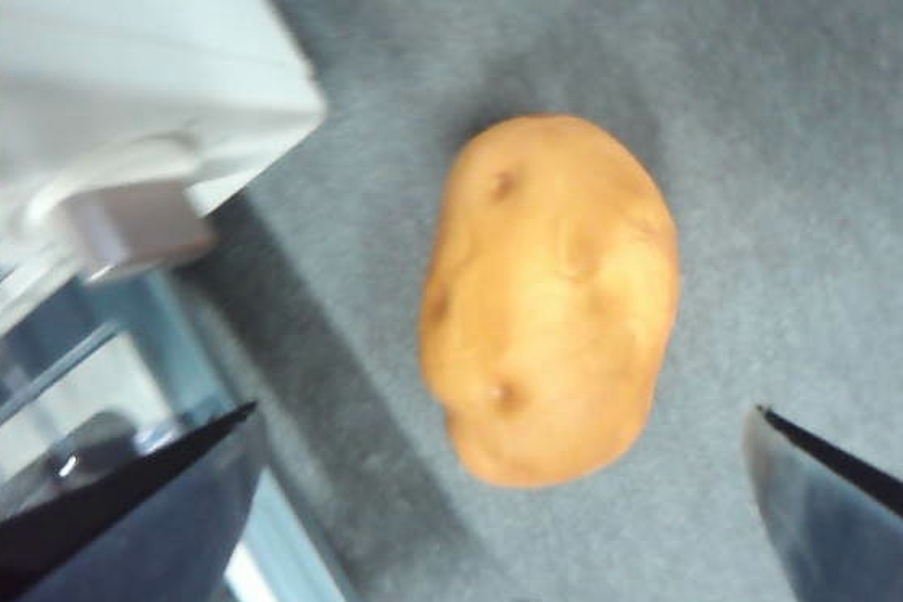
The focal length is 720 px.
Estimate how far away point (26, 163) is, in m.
0.13
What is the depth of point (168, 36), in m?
0.14
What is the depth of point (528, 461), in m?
0.17
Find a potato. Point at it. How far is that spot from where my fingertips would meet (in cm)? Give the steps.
Where the fingertips would meet: at (516, 421), depth ≈ 13.4 cm
Potato: at (548, 298), depth ≈ 16.3 cm
Forward = object depth - fingertip depth = 16.3 - 13.4 = 2.9 cm
Right of the fingertips ≈ 0.7 cm
Down from the fingertips ≈ -2.2 cm
Total distance = √(forward² + right² + down²) = √(2.9² + 0.7² + (-2.2)²) = 3.7 cm
